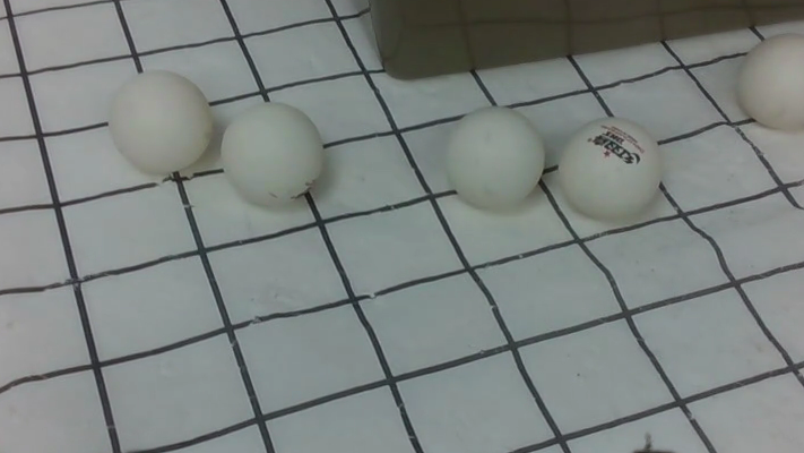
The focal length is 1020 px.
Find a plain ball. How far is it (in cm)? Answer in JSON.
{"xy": [495, 145], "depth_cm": 40.0}
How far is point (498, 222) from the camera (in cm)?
41.9
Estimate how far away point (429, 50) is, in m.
0.447
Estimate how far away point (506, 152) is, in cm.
40.0
